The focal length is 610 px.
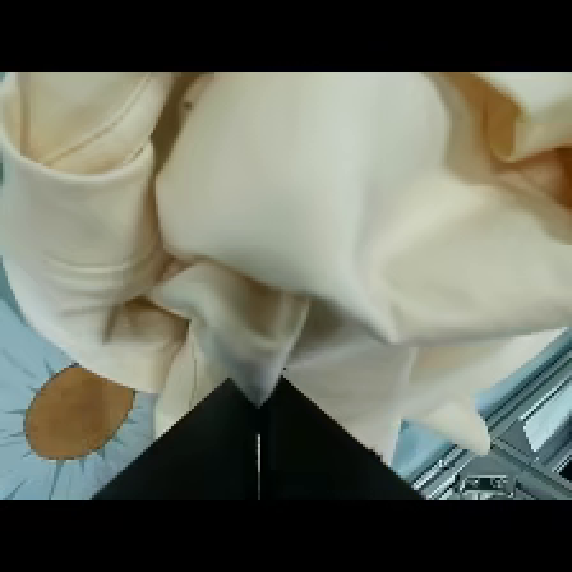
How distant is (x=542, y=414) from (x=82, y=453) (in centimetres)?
41.3

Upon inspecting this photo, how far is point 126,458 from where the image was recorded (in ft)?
0.743

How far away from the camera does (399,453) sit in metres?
0.377

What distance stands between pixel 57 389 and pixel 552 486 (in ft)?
1.121

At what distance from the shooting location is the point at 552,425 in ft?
1.775

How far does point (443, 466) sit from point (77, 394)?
301 millimetres

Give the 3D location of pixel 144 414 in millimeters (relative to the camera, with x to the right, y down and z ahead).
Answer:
(-44, 43, 223)

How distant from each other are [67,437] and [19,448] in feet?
0.053

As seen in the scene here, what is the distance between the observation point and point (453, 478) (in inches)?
16.64

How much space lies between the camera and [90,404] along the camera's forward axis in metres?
0.207

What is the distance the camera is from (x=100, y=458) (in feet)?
0.720

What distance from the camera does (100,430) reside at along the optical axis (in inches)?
8.43

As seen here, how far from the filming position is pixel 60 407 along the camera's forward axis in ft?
0.654

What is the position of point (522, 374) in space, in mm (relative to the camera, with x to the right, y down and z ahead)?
(192, 59, 461)

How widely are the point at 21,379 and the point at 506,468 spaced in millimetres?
344

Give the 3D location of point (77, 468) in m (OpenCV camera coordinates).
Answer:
(-0.066, 0.061, 0.214)

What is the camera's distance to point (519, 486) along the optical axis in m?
0.410
